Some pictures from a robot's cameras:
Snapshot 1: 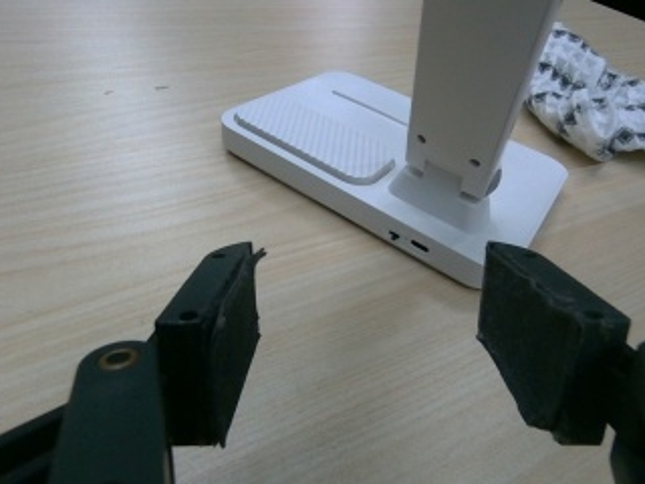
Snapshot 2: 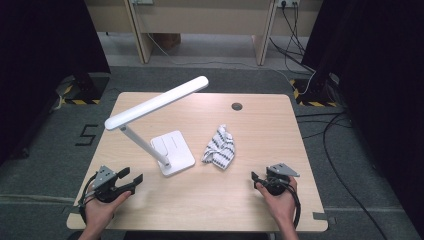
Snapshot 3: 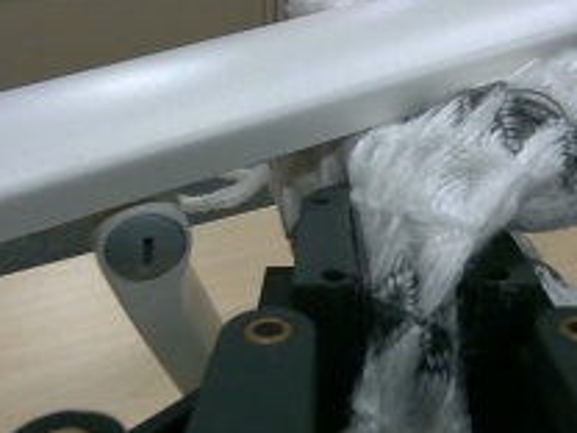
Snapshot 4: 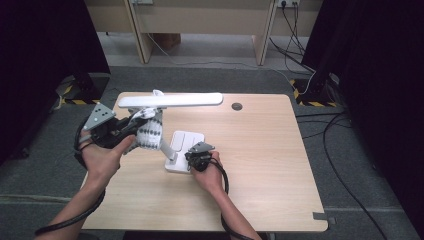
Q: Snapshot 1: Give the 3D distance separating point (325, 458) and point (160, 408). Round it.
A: around 10 cm
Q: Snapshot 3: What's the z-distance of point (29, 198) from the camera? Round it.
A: around 9 cm
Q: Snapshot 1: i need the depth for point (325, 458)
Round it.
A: around 14 cm
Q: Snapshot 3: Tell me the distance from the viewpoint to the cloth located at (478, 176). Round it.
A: around 8 cm
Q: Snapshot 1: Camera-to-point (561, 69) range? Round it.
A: around 32 cm
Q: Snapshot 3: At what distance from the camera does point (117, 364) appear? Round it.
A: around 45 cm
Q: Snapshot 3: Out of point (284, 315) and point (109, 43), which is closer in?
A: point (284, 315)
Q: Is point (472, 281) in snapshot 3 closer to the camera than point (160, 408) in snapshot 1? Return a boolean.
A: false
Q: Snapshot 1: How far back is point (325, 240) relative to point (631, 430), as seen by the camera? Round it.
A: around 14 cm
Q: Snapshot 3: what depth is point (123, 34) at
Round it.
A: around 160 cm
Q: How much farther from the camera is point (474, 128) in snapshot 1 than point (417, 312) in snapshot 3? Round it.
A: 9 cm
